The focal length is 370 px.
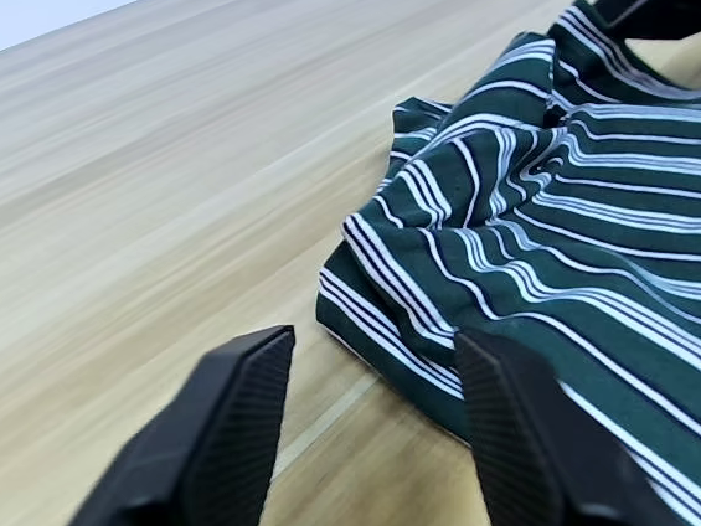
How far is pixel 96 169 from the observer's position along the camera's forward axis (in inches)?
11.26

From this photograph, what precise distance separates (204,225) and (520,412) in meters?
0.206

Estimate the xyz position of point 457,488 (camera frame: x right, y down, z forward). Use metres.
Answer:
(0.035, 0.073, 0.115)

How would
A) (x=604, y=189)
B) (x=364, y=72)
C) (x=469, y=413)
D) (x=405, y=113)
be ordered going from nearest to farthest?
(x=469, y=413)
(x=604, y=189)
(x=405, y=113)
(x=364, y=72)

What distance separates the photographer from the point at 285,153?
27.4 centimetres

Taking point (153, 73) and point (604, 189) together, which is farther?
point (153, 73)

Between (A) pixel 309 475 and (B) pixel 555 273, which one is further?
(B) pixel 555 273

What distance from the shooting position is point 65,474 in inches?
5.16

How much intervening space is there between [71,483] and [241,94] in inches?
12.52

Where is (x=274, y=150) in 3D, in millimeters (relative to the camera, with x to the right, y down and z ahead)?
(-53, -79, 277)

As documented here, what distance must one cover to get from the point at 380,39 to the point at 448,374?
38.8 cm

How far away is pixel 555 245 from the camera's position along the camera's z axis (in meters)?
0.167

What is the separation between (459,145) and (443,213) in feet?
0.110

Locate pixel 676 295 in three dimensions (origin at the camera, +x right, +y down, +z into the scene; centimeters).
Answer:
(12.9, 1.3, 14.4)

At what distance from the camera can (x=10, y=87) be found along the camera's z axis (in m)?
0.449

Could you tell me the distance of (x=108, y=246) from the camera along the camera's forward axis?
0.727ft

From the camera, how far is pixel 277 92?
349 millimetres

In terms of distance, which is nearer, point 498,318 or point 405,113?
point 498,318

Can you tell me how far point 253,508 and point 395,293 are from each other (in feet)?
0.293

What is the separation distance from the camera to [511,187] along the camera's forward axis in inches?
7.52

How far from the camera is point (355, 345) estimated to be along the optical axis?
0.147m

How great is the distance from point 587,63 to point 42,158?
0.398 metres

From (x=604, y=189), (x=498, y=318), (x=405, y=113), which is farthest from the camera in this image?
(x=405, y=113)
